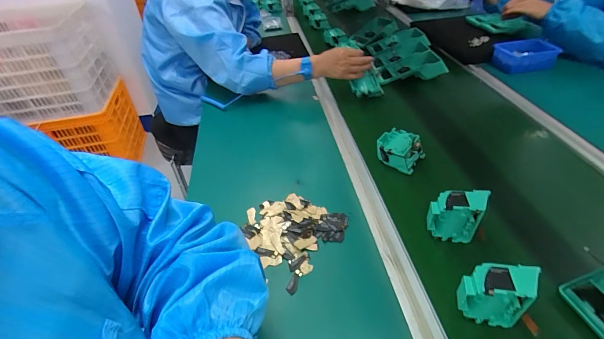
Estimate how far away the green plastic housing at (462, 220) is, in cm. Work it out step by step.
Opposite edges: (426, 216), (484, 216)
Physical size ≈ 8.5 cm
Size in the image = 484 - 426 = 58 px
Focal length ≈ 320 px
Depth = focal length × physical size / size in the image = 320 × 8.5 / 58 = 46.9 cm
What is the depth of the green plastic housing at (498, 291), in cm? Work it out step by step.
Opposite edges: (456, 295), (537, 295)
Physical size ≈ 9.5 cm
Size in the image = 537 - 456 = 81 px
Depth = focal length × physical size / size in the image = 320 × 9.5 / 81 = 37.5 cm
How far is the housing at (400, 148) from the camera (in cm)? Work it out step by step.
Opposite edges: (379, 136), (423, 158)
Physical size ≈ 9.5 cm
Size in the image = √((423 - 379)² + (158 - 136)²) = 49 px
Depth = focal length × physical size / size in the image = 320 × 9.5 / 49 = 62.0 cm
